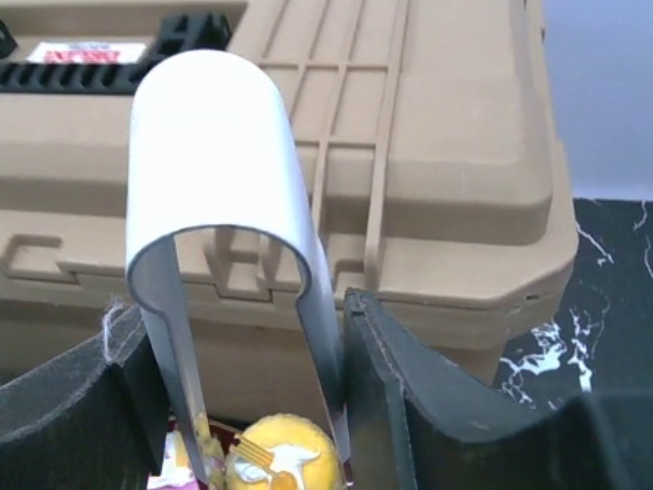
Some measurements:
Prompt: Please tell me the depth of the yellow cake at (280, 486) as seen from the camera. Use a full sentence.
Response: The range from the camera to the yellow cake at (280, 486) is 118 mm.

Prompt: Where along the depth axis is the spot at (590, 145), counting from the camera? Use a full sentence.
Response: The depth of the spot at (590, 145) is 482 mm.

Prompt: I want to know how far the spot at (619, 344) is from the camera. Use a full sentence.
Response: The distance between the camera and the spot at (619, 344) comes out to 410 mm.

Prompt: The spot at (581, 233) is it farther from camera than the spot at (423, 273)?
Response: Yes.

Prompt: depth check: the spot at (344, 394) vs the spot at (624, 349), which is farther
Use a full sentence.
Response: Comparing the spot at (624, 349) and the spot at (344, 394), the more distant object is the spot at (624, 349).

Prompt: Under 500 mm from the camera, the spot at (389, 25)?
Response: Yes.

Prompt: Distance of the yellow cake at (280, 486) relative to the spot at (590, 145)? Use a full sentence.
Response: A straight line from the spot at (590, 145) to the yellow cake at (280, 486) would be 433 mm long.

